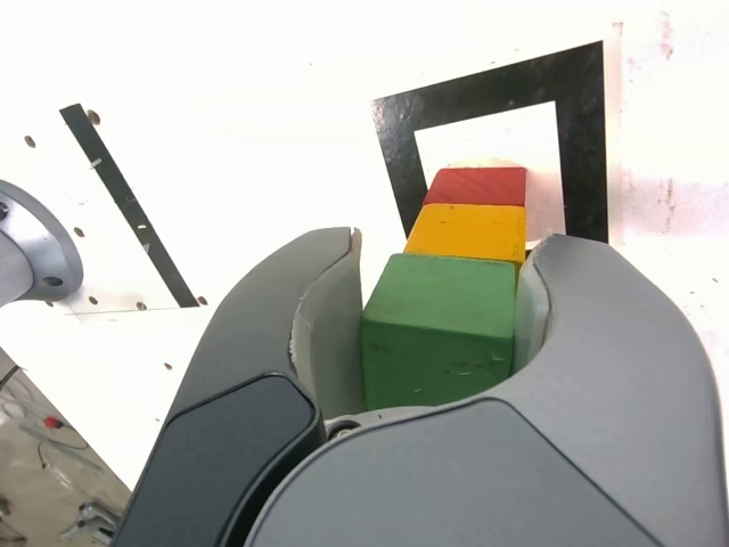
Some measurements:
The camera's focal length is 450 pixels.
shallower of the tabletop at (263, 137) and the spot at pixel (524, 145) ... the spot at pixel (524, 145)
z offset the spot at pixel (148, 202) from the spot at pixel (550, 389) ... 224 mm
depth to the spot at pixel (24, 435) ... 2617 mm
